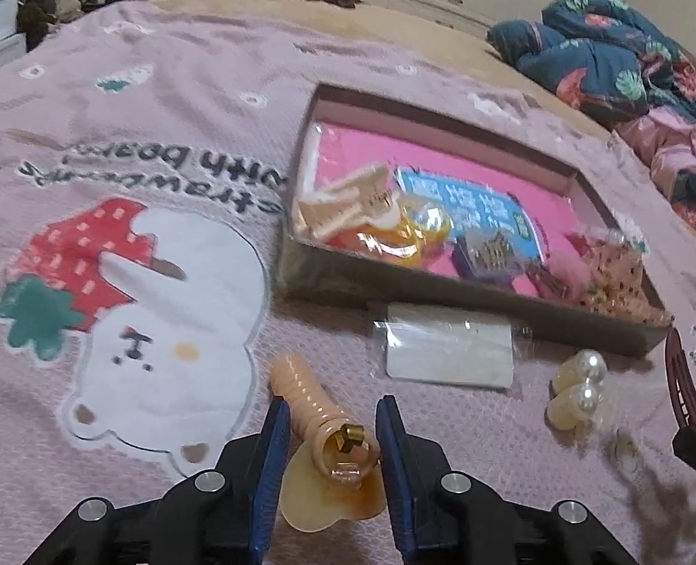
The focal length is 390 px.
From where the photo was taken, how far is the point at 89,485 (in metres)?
0.106

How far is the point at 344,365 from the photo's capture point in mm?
180

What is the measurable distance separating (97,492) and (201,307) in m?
0.100

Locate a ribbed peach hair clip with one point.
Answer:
[300, 394]

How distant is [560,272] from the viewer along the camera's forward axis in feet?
0.794

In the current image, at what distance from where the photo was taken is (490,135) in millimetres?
365

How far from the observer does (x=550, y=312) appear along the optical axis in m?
0.207

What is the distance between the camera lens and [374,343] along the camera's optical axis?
0.638ft

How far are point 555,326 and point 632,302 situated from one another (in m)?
0.098

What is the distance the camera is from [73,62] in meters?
0.336

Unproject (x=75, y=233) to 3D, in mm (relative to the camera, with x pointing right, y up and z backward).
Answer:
(-157, 32, -185)

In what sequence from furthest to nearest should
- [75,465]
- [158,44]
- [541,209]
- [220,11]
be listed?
[220,11], [158,44], [541,209], [75,465]

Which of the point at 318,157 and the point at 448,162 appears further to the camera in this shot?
the point at 448,162

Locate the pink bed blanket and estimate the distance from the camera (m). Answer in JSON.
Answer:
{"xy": [15, 451], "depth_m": 0.102}

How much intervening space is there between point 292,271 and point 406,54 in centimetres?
56.7

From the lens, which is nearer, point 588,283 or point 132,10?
point 588,283

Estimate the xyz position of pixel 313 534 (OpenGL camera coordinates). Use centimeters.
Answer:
(-1.2, -9.3, -12.2)

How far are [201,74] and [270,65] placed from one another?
3.48 inches

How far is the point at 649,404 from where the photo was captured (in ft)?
0.715
